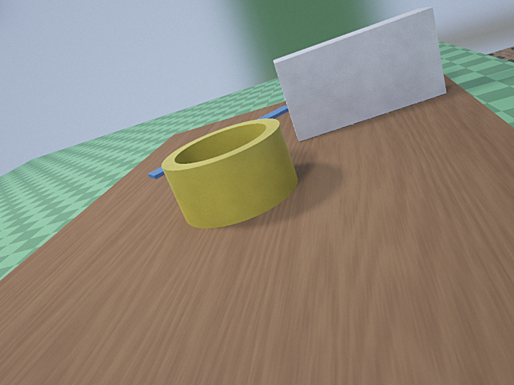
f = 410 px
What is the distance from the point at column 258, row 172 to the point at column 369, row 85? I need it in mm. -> approx. 179 millimetres
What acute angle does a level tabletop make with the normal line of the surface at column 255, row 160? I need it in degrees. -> approx. 0 degrees
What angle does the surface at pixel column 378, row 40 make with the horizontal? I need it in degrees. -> approx. 90 degrees
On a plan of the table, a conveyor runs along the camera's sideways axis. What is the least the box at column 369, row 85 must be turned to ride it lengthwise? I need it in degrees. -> approx. 0 degrees
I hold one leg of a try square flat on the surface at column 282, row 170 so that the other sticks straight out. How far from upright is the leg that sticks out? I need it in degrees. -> approx. 90 degrees
